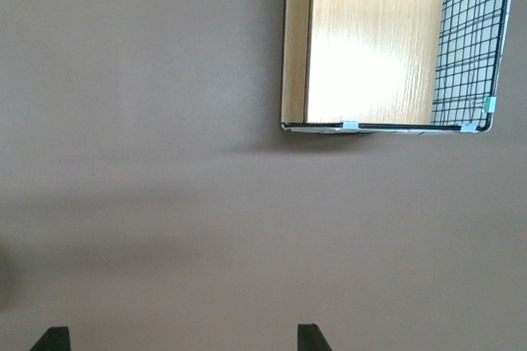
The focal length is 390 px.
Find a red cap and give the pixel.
I don't see a red cap.
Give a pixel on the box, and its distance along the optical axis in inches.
x=377, y=40, 18 in
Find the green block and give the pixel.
I'd need a view that shows the green block, and this one doesn't.
